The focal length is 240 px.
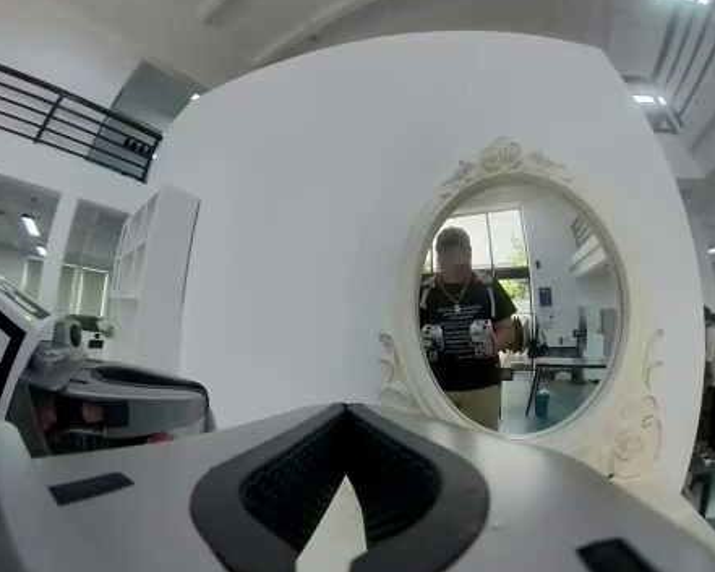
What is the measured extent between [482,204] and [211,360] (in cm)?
113.7

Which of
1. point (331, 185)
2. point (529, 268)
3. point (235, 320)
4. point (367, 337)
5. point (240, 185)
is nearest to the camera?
point (529, 268)

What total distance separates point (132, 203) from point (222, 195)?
230.3 centimetres

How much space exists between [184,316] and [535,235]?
1488mm

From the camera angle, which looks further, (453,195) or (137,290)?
(137,290)

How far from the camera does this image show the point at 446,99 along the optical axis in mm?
590

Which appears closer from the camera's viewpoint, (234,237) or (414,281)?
(414,281)

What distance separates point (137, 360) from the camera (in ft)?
3.000

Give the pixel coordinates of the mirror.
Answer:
(518, 308)

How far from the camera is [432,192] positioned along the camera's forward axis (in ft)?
1.881

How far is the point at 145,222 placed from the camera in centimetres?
112.4

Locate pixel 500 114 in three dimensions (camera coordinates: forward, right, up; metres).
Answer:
(0.511, 0.377, 0.449)

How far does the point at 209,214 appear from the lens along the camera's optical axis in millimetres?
1132

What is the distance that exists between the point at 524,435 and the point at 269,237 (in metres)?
0.941

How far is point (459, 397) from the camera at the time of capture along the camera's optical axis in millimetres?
502

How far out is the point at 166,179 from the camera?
173.9 cm

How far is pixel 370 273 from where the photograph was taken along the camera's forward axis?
626 millimetres

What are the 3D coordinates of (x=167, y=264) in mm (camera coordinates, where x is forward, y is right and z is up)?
(1084, -997, 110)
